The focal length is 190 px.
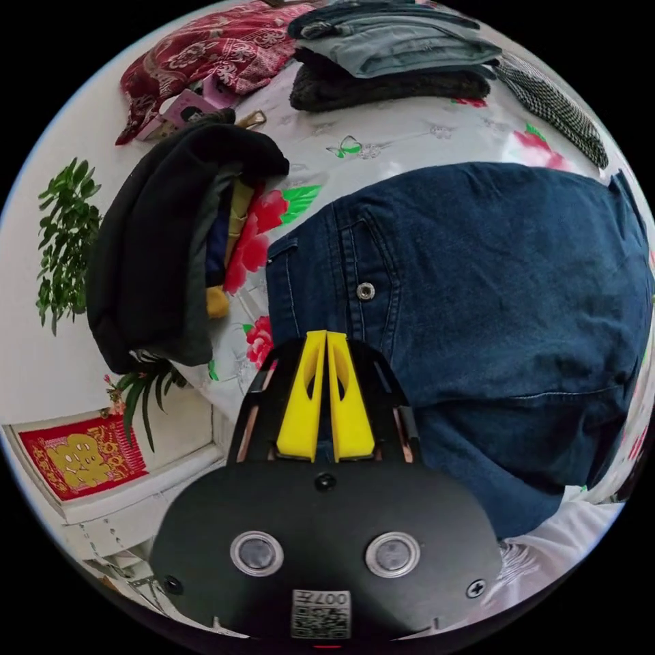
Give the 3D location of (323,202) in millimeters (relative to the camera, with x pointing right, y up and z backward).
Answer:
(-12, 197, -251)

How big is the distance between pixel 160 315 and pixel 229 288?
15.3 cm

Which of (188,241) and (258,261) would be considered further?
(258,261)

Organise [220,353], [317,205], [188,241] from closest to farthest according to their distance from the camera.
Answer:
[188,241], [317,205], [220,353]

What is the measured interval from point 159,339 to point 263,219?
0.25m

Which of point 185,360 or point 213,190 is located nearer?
point 213,190

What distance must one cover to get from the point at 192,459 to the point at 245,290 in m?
2.44

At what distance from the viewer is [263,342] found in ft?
0.96

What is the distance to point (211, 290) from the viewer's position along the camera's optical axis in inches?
9.98

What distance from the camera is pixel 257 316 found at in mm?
298

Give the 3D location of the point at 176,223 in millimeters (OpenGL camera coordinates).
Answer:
(-177, 125, -155)

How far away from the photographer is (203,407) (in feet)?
6.11

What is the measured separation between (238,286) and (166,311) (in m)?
0.14

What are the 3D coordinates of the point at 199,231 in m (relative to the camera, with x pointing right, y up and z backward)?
(-0.171, 0.132, -0.195)

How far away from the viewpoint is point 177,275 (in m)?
0.18

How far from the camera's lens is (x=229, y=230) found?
0.26 m

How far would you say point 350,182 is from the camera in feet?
0.77

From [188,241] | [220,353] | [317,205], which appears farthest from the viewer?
[220,353]

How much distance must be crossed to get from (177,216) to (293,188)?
195 millimetres

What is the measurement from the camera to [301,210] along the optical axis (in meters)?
0.26

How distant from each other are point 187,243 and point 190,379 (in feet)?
1.11

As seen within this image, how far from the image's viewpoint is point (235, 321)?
1.039ft

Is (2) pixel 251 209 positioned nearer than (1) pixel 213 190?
No
